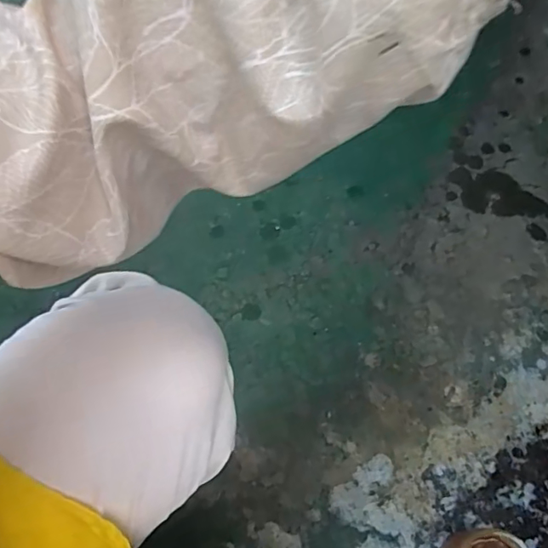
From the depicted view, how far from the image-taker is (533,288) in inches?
27.71

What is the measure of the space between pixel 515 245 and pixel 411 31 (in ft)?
2.195

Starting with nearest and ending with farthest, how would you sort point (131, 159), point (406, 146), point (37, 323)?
point (131, 159), point (37, 323), point (406, 146)

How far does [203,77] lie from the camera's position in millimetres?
205

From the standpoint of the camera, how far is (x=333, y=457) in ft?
2.056

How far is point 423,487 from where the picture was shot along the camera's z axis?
1.968 feet

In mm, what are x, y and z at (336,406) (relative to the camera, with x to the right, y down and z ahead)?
(85, 179, 656)

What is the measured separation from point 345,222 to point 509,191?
0.269 m

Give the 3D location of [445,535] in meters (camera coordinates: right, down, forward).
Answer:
(0.211, 0.322, 0.570)

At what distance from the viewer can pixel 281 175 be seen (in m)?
0.229

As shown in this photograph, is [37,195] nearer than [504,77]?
Yes

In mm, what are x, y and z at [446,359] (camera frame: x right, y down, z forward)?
(241, 120, 670)

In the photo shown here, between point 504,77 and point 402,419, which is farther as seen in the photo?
point 504,77

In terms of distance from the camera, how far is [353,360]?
68.2cm

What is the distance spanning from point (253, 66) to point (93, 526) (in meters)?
0.293

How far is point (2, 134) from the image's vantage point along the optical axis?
18.9 cm

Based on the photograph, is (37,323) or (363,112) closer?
(363,112)

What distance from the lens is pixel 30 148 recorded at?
0.191 metres

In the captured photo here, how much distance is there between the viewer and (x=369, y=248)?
2.486 feet

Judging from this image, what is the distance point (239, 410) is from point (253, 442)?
0.047 metres

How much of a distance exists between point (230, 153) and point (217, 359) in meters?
0.138

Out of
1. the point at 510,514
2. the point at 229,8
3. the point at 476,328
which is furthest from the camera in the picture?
the point at 476,328

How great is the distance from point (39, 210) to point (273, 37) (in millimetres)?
103
